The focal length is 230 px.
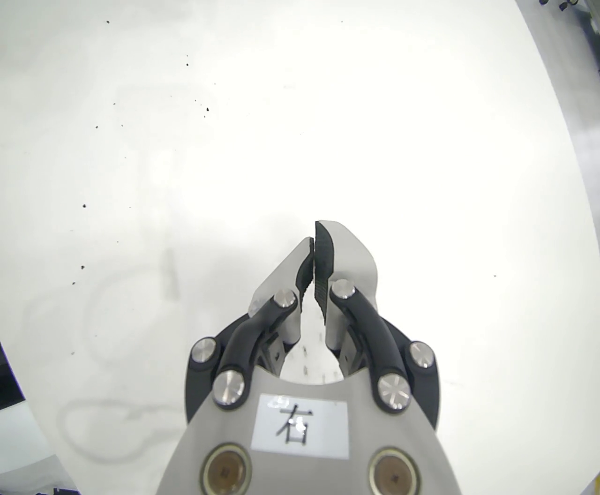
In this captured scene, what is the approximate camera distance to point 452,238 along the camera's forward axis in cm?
19.7

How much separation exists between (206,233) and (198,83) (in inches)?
4.38

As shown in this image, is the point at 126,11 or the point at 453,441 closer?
the point at 126,11

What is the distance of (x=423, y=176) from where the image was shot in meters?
0.194

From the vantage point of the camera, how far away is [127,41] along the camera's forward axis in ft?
0.497

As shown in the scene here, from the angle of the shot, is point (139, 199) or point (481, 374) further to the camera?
point (481, 374)

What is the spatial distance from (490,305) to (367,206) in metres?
0.152

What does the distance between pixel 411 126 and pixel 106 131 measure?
9.37 inches

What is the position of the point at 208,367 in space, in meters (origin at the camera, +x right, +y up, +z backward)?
(-0.028, -0.039, -0.063)

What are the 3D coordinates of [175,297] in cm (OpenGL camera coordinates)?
(-8.8, -4.3, -14.8)

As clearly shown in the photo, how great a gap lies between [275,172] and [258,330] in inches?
4.85

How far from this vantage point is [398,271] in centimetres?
18.3

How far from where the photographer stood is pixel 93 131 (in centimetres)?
14.4

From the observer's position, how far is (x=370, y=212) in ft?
0.592

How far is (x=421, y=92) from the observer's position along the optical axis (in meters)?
0.199

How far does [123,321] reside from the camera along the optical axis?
0.141 metres

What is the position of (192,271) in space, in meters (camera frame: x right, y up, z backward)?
(-0.076, -0.025, -0.151)

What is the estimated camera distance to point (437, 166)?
7.77 inches

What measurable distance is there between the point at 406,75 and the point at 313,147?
0.114 meters

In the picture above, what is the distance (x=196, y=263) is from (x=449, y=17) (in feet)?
1.089

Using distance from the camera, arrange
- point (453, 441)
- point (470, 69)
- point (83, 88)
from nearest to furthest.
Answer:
point (83, 88) → point (453, 441) → point (470, 69)

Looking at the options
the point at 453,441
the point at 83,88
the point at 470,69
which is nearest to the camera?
the point at 83,88

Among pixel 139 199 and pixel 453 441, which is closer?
pixel 139 199
